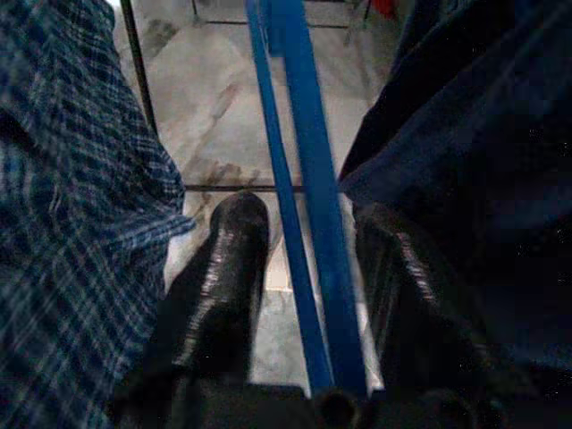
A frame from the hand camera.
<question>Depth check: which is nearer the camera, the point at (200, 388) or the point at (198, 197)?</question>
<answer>point at (200, 388)</answer>
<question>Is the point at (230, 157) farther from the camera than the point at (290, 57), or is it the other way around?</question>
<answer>point at (230, 157)</answer>
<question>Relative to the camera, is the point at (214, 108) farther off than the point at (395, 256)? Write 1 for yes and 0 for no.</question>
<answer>1</answer>
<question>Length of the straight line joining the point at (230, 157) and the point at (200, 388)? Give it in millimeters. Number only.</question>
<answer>936</answer>
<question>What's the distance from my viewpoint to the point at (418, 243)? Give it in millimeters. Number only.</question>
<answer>76</answer>
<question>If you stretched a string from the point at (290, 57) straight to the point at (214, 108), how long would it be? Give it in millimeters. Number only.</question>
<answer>993</answer>
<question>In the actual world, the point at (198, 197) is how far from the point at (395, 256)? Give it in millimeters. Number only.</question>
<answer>876</answer>
